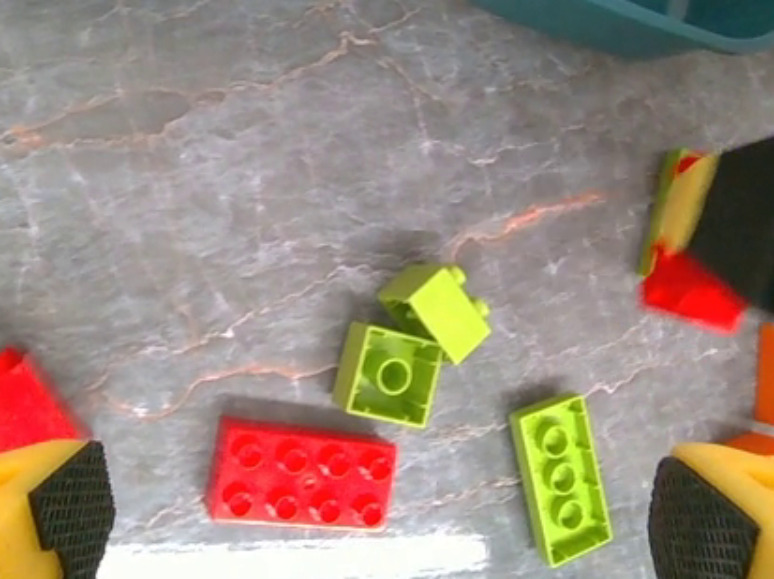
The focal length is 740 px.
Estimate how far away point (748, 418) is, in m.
0.36
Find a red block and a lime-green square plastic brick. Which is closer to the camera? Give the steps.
Red block: pixel (278, 475), depth ≈ 25.5 cm
Lime-green square plastic brick: pixel (553, 435), depth ≈ 30.9 cm
Compare the depths: 25.5 < 30.9
Closer: red block
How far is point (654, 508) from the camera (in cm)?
9.3
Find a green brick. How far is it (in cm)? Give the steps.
Location: (387, 379)
Edges: (339, 364), (436, 386)
Size in pixels = √((436 − 339)² + (386 − 364)²) = 99 px
Actual size ≈ 3.6 cm
Depth = focal length × actual size ÷ size in pixels = 740 × 3.6 ÷ 99 = 26.9 cm
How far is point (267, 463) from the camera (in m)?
0.25
